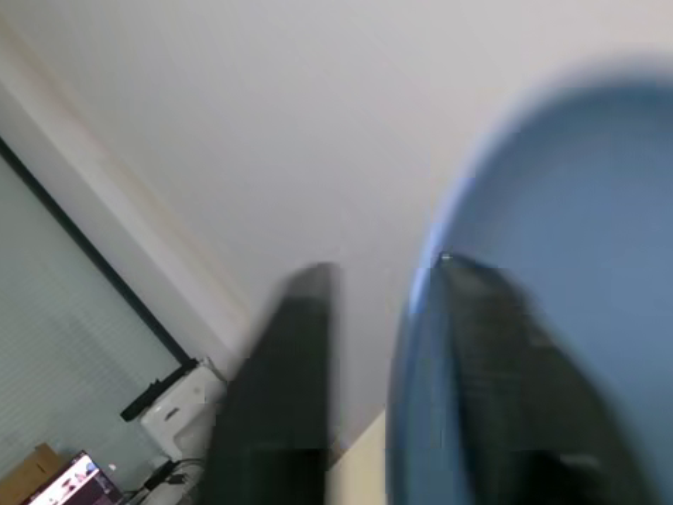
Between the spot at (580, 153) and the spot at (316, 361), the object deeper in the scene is the spot at (580, 153).
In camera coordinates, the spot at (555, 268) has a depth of 0.123 m.
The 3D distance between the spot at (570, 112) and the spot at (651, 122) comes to 0.030 m.
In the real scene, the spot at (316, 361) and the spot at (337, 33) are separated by 0.784 m, point to point.
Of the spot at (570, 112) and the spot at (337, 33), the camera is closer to the spot at (570, 112).
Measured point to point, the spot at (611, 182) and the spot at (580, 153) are 0.011 m apart.
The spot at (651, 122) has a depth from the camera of 0.144 m.
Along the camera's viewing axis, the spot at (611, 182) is 0.134 m out.
